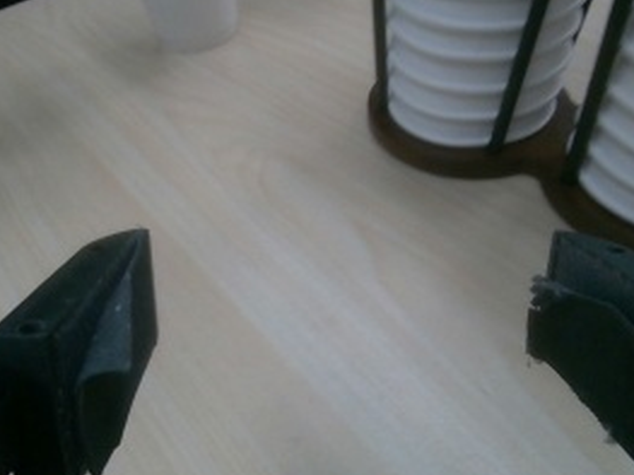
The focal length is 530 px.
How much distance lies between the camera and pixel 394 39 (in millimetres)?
248

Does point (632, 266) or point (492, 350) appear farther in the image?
point (492, 350)

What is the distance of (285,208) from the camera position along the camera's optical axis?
0.26 meters

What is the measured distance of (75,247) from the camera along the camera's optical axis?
0.25 meters

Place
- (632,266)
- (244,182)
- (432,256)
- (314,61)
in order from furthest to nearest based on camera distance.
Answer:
(314,61), (244,182), (432,256), (632,266)

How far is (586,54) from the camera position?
335 mm

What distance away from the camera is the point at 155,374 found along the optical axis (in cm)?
20.3

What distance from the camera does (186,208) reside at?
266mm

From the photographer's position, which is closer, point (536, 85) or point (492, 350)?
point (492, 350)

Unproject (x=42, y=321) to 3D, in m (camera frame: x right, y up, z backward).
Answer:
(-0.035, -0.011, -0.066)

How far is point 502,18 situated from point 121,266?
7.31 inches

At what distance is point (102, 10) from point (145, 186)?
25.5cm

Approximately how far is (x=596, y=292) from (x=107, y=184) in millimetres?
258

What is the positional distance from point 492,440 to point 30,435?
0.501ft

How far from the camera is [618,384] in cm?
8.0

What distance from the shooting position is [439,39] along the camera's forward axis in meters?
0.22

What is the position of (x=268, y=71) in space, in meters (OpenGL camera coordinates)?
(-0.033, 0.113, -0.351)

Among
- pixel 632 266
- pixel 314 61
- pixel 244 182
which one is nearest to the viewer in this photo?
pixel 632 266

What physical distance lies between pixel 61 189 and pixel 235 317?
0.14 meters

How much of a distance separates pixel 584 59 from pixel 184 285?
11.13 inches

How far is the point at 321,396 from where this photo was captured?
0.19 meters

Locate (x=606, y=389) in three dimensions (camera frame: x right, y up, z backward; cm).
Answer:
(4.4, -2.3, -8.2)

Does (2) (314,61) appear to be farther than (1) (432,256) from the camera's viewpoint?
Yes
